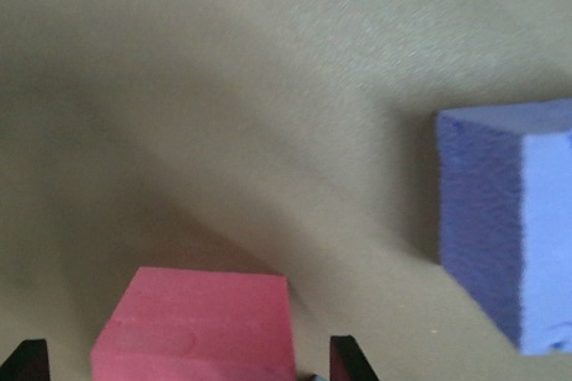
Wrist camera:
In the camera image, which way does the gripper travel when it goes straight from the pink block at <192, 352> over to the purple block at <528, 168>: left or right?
right

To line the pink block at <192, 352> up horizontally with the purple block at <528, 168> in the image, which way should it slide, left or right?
right

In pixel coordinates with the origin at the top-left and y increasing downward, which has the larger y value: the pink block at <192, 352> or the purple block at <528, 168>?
the pink block

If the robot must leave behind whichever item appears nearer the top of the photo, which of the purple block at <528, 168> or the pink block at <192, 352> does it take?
the pink block

